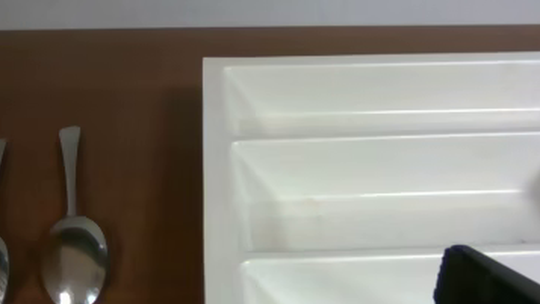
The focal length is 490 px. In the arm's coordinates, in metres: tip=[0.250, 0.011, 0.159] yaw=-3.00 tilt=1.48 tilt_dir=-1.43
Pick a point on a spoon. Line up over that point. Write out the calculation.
Spoon: pixel (77, 256)
Spot straight below the gripper: below the image
Offset right in the image ~ -0.083 m
Offset up in the image ~ 0.142 m
Image right, in the arm's axes = (cos(yaw), sin(yaw)) = (cos(-3.00), sin(-3.00)) = (-0.990, -0.141)
Image up, in the arm's axes = (-sin(yaw), cos(yaw)) = (0.141, -0.990)
Move = offset right * image right + offset up * image up = -0.083 * (-0.990, -0.141) + 0.142 * (0.141, -0.990) = (0.102, -0.129) m
Target = tip + move = (0.250, 0.011) + (0.102, -0.129) = (0.352, -0.118) m
Length of the move = sqrt(0.102**2 + (-0.129)**2) = 0.164 m
Lined up before moving (within 0.02 m)? 0.164 >= 0.02, so no
